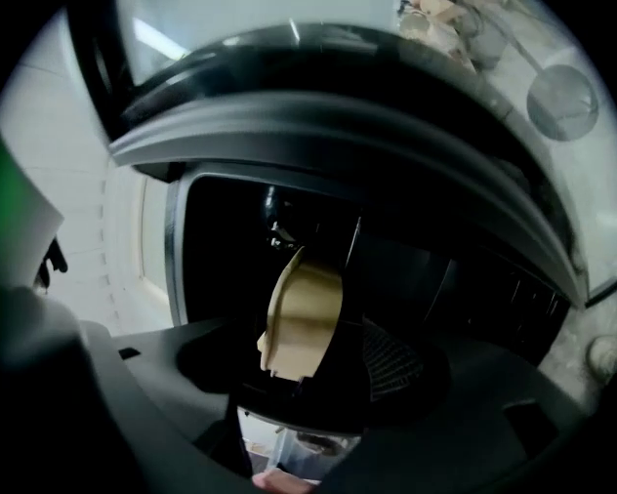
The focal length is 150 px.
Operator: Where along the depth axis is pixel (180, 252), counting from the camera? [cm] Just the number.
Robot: 10.8
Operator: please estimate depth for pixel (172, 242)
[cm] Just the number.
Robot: 10.7
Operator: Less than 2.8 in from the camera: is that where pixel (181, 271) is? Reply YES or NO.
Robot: NO
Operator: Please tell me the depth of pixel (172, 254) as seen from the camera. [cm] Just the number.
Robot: 11.0
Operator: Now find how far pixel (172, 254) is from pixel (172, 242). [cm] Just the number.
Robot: 1.2
